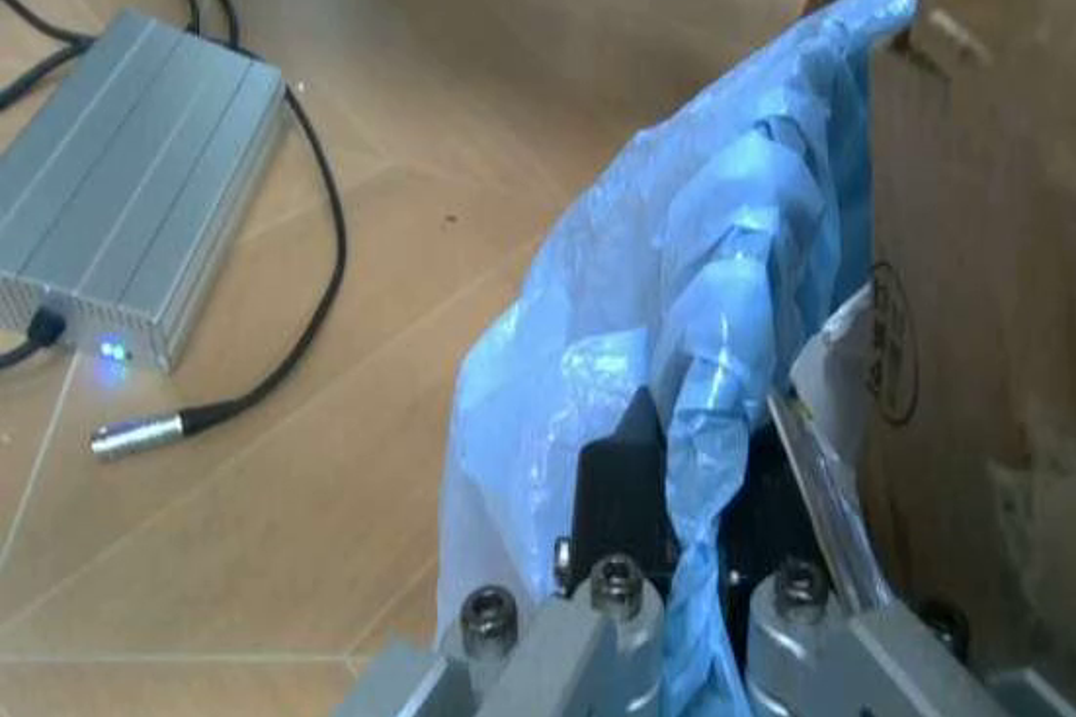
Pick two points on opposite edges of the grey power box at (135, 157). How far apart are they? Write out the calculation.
Physical size: about 24.3 cm
Edges: (64, 306), (194, 36)
Size in the image = sqrt((194 - 64)^2 + (306 - 36)^2) = 300 px
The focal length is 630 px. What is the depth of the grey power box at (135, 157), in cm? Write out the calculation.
Distance = focal length * physical size / size in the image = 630 * 24.3 / 300 = 51.0 cm
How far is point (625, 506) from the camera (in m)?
0.107
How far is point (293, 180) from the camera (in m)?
0.588
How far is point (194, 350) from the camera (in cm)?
48.1
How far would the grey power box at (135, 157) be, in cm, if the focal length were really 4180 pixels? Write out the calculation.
Distance = focal length * physical size / size in the image = 4180 * 24.3 / 300 = 338.6 cm
